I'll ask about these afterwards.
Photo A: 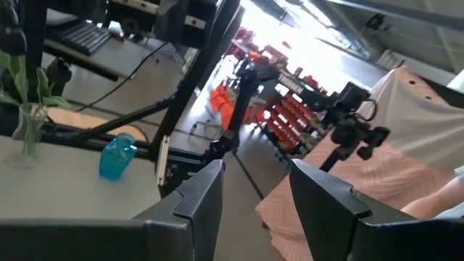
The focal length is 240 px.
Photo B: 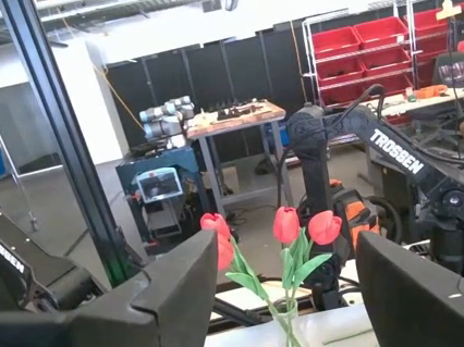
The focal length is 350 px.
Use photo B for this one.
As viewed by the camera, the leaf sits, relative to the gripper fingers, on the right.
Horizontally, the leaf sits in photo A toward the left.
